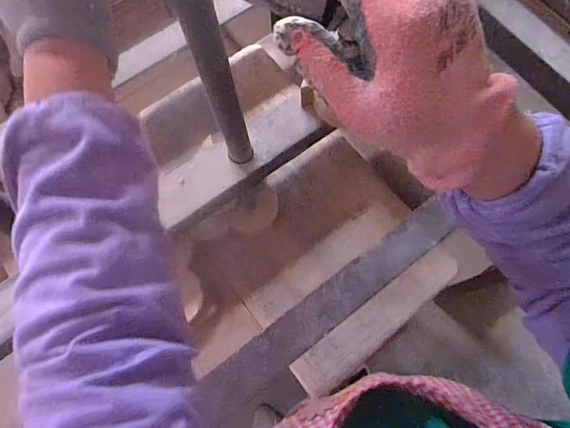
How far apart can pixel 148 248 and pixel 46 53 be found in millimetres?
149

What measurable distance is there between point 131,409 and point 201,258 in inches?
12.10

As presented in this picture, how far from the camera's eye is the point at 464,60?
20.2cm

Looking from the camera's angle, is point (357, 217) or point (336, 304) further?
point (357, 217)

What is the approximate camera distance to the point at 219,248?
53.2 centimetres

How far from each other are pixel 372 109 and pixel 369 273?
0.910ft

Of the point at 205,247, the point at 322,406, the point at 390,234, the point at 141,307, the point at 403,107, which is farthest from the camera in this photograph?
the point at 205,247

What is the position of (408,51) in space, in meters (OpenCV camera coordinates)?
(0.060, -0.078, 0.188)

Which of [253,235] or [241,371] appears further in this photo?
[253,235]

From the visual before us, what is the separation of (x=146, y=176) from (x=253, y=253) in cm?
28.3

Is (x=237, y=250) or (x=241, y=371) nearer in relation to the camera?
(x=241, y=371)

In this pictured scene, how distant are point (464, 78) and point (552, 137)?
82mm

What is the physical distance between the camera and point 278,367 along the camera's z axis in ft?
1.377

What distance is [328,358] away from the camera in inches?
19.37

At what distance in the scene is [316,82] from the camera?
0.209m

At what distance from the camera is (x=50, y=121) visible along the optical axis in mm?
247

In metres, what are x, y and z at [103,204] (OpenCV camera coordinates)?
(-0.117, -0.006, 0.252)

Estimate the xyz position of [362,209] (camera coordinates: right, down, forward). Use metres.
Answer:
(0.111, -0.006, 0.555)

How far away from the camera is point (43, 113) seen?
0.247m

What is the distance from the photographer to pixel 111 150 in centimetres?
25.9

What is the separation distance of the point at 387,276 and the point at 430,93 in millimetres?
287

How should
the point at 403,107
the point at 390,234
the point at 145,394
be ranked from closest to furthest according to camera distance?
the point at 403,107 → the point at 145,394 → the point at 390,234

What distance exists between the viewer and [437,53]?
191mm
